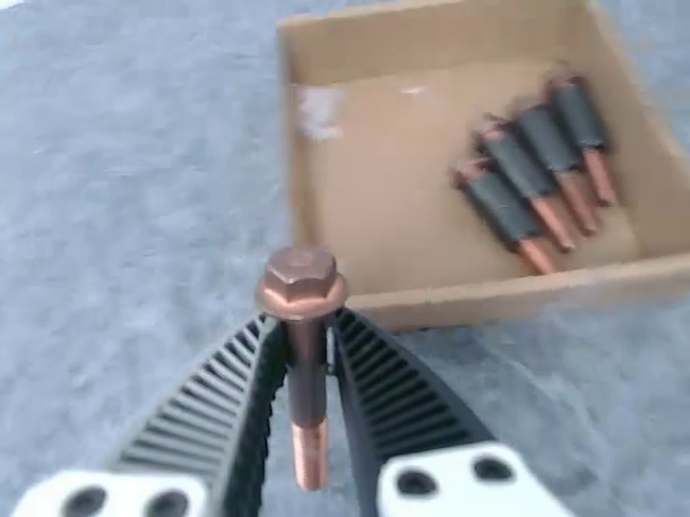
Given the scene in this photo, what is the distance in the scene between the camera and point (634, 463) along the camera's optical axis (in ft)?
0.65

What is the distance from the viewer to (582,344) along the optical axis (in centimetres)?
21.5

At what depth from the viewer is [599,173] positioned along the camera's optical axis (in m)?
0.25

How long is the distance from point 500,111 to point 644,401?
0.17 meters

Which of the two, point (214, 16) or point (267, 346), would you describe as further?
point (214, 16)

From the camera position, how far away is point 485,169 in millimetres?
258

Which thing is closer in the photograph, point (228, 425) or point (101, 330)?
point (228, 425)

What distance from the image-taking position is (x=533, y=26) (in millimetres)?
286

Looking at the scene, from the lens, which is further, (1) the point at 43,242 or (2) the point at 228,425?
(1) the point at 43,242

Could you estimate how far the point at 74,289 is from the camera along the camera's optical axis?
244 millimetres

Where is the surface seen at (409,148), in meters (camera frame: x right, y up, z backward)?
(0.042, 0.064, -0.283)

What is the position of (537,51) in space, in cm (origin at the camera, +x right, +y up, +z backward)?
(12.3, 12.6, -29.9)

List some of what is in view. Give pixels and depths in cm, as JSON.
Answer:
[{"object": "copper bolt", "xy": [303, 366], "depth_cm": 12.4}]

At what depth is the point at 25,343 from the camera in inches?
9.19

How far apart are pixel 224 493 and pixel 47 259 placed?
22.3cm

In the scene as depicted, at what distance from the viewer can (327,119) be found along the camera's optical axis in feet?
0.96

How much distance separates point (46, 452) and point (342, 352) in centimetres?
17.6

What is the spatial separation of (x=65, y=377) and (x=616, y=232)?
0.896ft
